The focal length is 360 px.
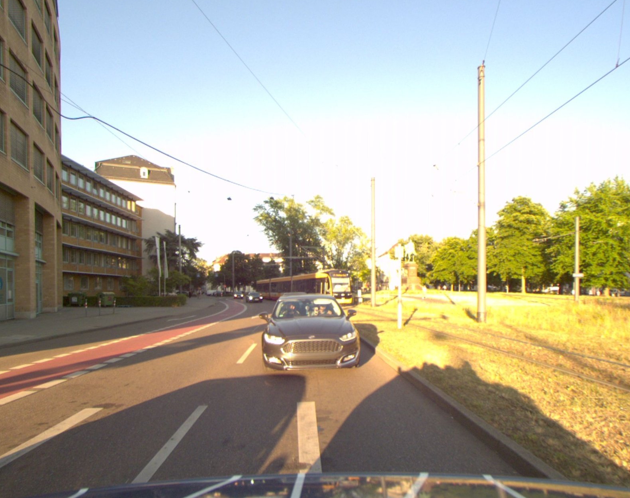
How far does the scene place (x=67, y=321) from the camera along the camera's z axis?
1876cm

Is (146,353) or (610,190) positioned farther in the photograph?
(610,190)

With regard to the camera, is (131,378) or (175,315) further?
(175,315)

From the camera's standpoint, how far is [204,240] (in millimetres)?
59560

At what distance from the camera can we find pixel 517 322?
16.7 metres

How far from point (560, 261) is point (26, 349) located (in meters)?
59.2

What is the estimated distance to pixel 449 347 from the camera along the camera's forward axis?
383 inches

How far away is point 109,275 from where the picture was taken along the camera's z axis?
4875cm

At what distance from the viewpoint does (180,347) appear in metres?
11.0

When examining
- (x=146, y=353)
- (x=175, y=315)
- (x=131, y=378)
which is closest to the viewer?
(x=131, y=378)

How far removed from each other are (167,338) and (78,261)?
37.1 metres

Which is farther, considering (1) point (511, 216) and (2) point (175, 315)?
(1) point (511, 216)

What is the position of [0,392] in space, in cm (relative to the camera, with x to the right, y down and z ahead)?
(-564, 256, 603)

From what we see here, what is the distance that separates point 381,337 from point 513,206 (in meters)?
58.5

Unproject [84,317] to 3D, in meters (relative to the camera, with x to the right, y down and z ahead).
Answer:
(-14.05, 4.18, 21.19)

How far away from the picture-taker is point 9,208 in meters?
19.2

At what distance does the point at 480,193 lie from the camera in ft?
54.1

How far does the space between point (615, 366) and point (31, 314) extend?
25348 mm

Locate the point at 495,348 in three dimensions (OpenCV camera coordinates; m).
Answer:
(5.01, 2.78, 9.98)

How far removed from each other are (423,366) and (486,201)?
452 inches

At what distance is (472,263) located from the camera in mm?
81096

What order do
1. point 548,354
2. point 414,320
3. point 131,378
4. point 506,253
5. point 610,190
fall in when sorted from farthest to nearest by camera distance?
1. point 506,253
2. point 610,190
3. point 414,320
4. point 548,354
5. point 131,378

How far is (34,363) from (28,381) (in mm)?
2285
